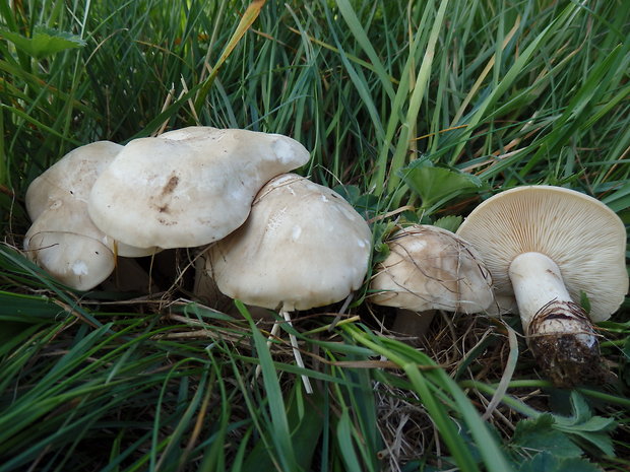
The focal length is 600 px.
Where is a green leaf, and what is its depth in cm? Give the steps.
Location: (438, 183)
Opposite edges: (398, 175), (482, 189)
Apparent span = √((482 − 398)² + (189 − 175)²) = 85 px
True span ≈ 4.1 cm
Depth = focal length × true span / apparent span = 600 × 4.1 / 85 = 28.9 cm
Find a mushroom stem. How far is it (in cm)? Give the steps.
Location: (555, 322)
Opposite edges: (521, 254), (583, 382)
Apparent span = √((583 − 521)² + (382 − 254)²) = 142 px
True span ≈ 6.2 cm
Depth = focal length × true span / apparent span = 600 × 6.2 / 142 = 26.2 cm
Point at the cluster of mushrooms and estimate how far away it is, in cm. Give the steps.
Location: (329, 241)
Opposite edges: (28, 188), (626, 289)
Apparent span = √((626 − 28)² + (289 − 188)²) = 606 px
True span ≈ 25.9 cm
Depth = focal length × true span / apparent span = 600 × 25.9 / 606 = 25.6 cm
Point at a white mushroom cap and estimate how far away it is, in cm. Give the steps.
Location: (188, 184)
Opposite edges: (90, 216), (304, 149)
Apparent span = √((304 − 90)² + (216 − 149)²) = 224 px
True span ≈ 9.2 cm
Depth = focal length × true span / apparent span = 600 × 9.2 / 224 = 24.6 cm
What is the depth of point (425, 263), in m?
0.25
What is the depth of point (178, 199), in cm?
24.2
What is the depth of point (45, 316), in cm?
24.0
